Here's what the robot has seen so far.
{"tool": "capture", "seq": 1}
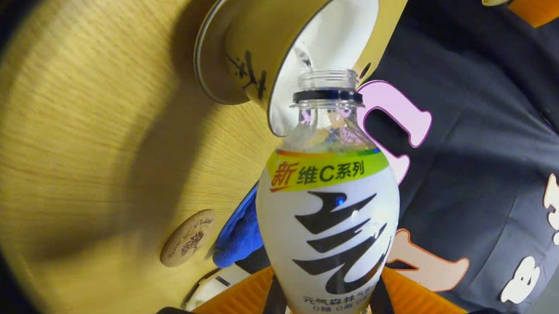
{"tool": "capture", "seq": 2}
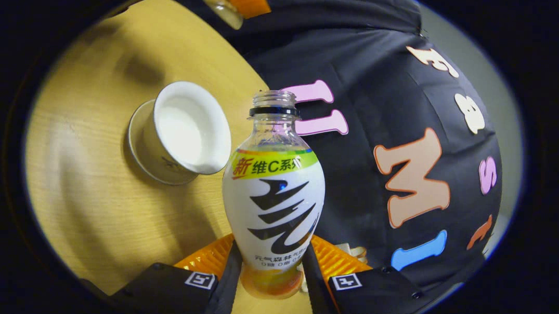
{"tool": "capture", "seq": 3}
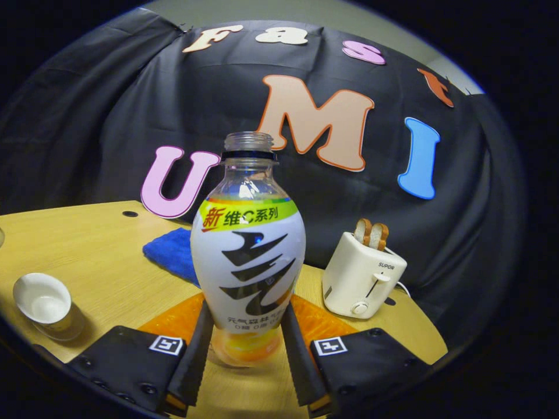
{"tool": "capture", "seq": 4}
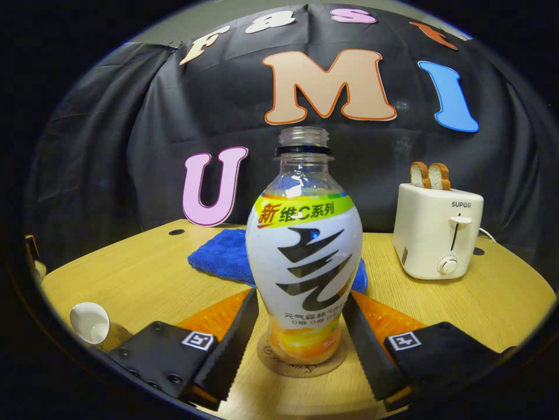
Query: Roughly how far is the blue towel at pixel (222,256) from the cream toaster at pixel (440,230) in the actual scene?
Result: I get 38.2 cm.
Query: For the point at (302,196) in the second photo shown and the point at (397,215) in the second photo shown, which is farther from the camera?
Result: The point at (397,215) in the second photo shown, by depth.
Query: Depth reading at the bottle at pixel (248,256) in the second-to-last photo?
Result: About 8.1 cm from the camera.
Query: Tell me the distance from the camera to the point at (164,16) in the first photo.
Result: Maybe 8.7 cm.
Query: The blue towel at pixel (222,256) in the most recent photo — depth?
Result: It's roughly 33.8 cm from the lens.
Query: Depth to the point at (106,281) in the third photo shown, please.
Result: The depth is 18.7 cm.
